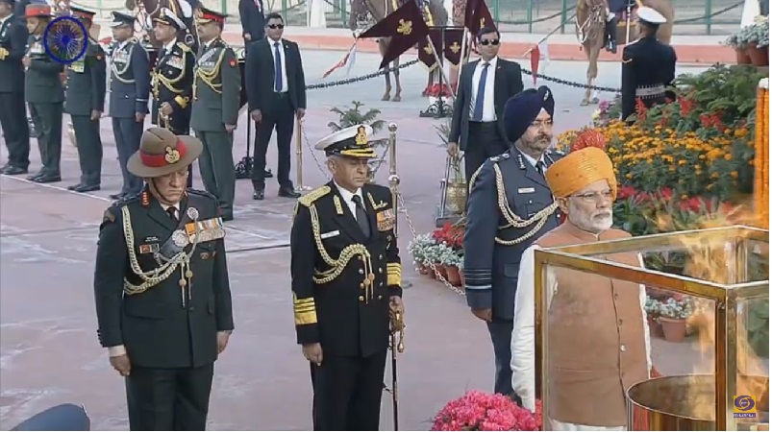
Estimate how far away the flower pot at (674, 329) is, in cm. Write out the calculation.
Opposite edges: (658, 323), (686, 323)
Physical size ~ 6.1 cm
Apparent size = 686 - 658 = 28 px
Focal length ~ 1320 px
Distance from the camera = focal length * physical size / apparent size = 1320 * 6.1 / 28 = 287.6 cm
